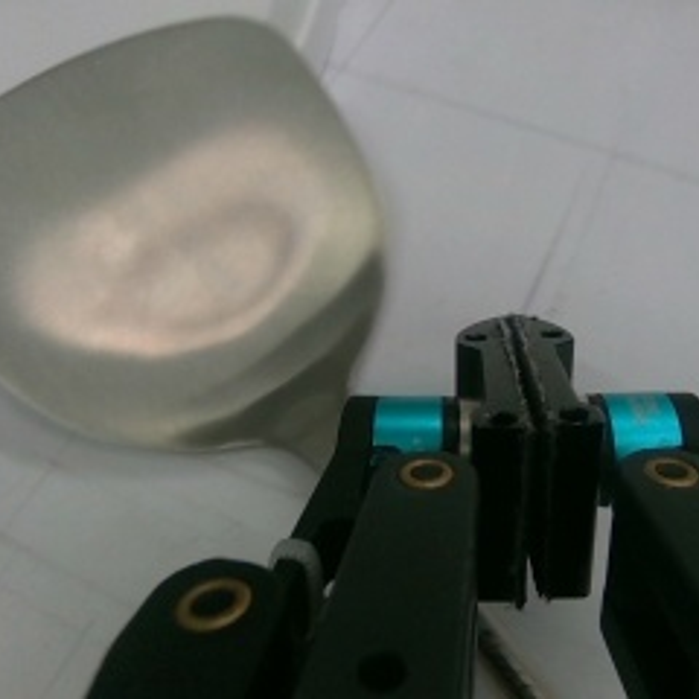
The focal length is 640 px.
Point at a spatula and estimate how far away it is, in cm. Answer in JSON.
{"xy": [141, 243], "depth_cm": 13.0}
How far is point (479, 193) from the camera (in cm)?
14.1
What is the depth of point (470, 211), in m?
0.139
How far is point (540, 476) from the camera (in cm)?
7.8
